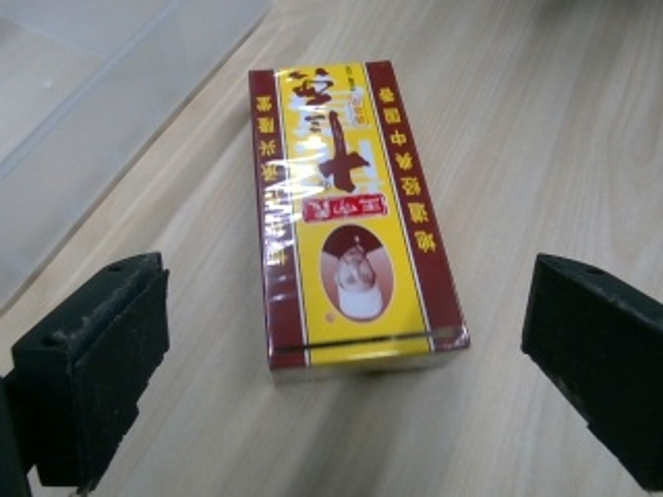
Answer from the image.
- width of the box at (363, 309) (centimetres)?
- about 5.7 centimetres
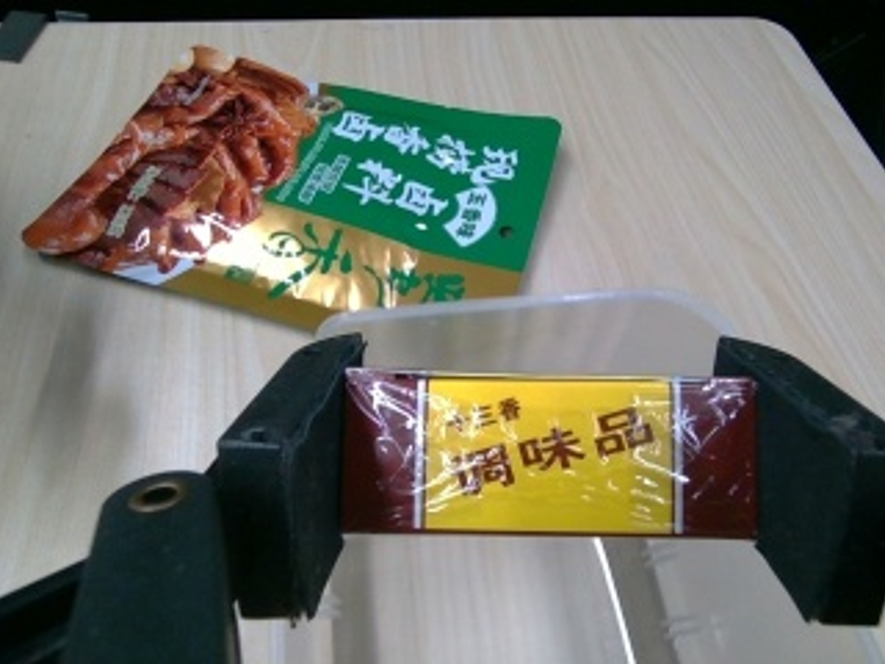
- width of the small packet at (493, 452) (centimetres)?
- about 2.1 centimetres
